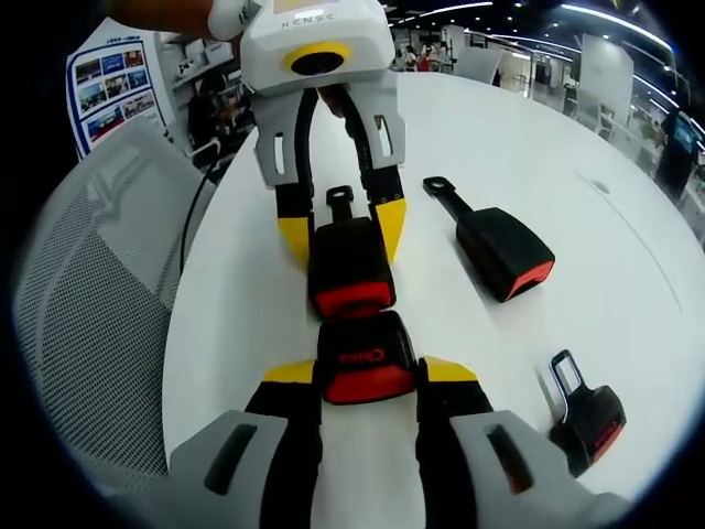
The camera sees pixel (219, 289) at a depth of 0.18 metres.
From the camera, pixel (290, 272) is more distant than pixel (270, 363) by 0.05 metres.
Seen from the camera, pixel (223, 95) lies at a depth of 1.61 metres.
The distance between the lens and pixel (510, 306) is 0.14 metres.
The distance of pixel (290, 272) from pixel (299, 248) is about 0.03 metres.
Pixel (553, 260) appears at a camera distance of 0.12 metres.
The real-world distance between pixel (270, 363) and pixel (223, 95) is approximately 2.62 metres.
